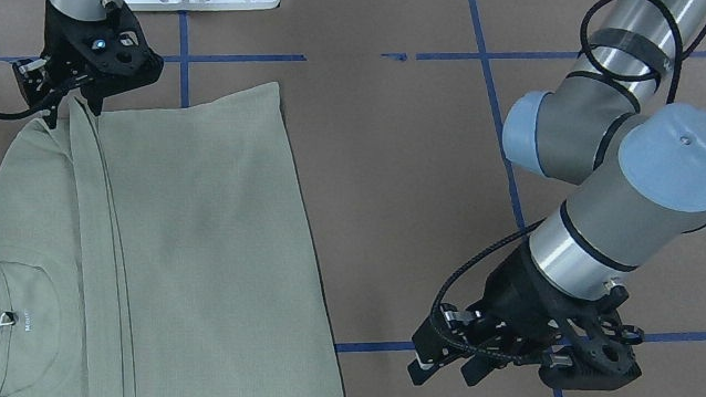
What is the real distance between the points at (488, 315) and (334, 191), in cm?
31.6
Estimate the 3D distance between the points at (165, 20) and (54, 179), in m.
0.278
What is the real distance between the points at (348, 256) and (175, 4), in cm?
41.9
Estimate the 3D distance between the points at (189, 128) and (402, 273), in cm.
30.6
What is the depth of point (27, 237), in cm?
87.7
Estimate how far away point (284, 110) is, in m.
0.966
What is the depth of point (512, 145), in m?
0.728
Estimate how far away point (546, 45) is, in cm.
103.7
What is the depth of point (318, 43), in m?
1.019
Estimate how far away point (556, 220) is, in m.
0.600
